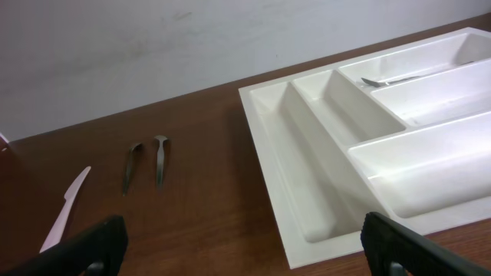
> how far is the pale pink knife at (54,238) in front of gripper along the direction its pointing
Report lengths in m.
0.166
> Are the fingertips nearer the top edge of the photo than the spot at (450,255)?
yes
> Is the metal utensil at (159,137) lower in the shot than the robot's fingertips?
no
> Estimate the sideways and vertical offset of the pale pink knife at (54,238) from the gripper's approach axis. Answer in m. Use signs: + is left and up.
(+0.258, -0.193)
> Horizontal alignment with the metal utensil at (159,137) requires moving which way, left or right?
left
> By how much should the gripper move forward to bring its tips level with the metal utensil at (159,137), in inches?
14.1
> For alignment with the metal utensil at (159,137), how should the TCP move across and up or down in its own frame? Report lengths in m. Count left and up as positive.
(+0.168, -0.136)
